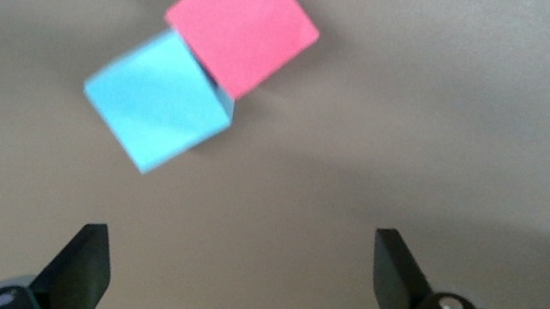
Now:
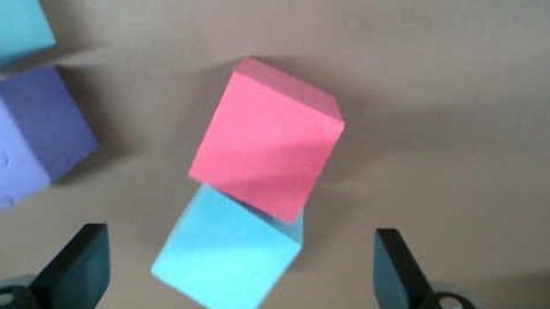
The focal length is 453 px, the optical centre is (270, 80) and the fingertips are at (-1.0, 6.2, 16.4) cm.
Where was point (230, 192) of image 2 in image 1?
[193, 46]
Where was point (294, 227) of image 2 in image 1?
[230, 104]
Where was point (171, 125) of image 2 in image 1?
out of view
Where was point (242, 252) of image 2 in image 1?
[176, 105]
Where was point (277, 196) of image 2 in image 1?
[233, 69]
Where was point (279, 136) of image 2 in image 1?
[262, 19]
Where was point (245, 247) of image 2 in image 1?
[180, 102]
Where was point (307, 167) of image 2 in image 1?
[271, 56]
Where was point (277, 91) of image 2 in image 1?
out of view
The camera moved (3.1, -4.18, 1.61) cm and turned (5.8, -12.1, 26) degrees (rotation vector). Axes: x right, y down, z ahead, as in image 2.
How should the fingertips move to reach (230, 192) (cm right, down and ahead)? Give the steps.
Same point in image 1: (193, 46)
Lens distortion: small
With the camera's turn undone = (193, 46) rotated by (-5.8, 12.1, -26) degrees = (289, 106)
Parallax in y = 106 − 192 = -86 px
Pixels from centre = 106 − 80 = 26 px
Depth = (focal length × move down − pixels from centre × move ahead) ÷ parallax = (453 × (-4.18) − 26 × 1.61) ÷ (-86) = (-1893.54 − 41.86) ÷ (-86) = -1935.4 ÷ (-86) = 22.5 cm
Right of the camera = (x − centre x) × depth ÷ focal length = (230 − 270) × 22.5 ÷ 453 = -2.0 cm
Down from the camera = (y − centre y) × depth ÷ focal length = (192 − 80) × 22.5 ÷ 453 = 5.6 cm
Offset = (right, down, depth) − fingertips = (-2.0, 5.6, 22.5) − (-1.0, 6.2, 16.4) = (-1.0, -0.6, 6.1) cm
Would the fingertips close on that exact spot? no
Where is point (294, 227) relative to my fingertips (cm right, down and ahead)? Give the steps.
Same point in image 1: (230, 104)
Lens distortion: small
With the camera's turn undone = (230, 104) rotated by (-5.8, 12.1, -26) degrees = (348, 143)
Parallax in y = 143 − 227 = -84 px
Pixels from centre = 143 − 80 = 63 px
Depth = (focal length × move down − pixels from centre × move ahead) ÷ parallax = (453 × (-4.18) − 63 × 1.61) ÷ (-84) = (-1893.54 − 101.43) ÷ (-84) = -1994.97 ÷ (-84) = 23.7 cm
Right of the camera = (x − centre x) × depth ÷ focal length = (294 − 270) × 23.7 ÷ 453 = 1.3 cm
Down from the camera = (y − centre y) × depth ÷ focal length = (227 − 80) × 23.7 ÷ 453 = 7.7 cm
Offset = (right, down, depth) − fingertips = (1.3, 7.7, 23.7) − (-1.0, 6.2, 16.4) = (2.3, 1.5, 7.3) cm
Would the fingertips close on that exact spot? no
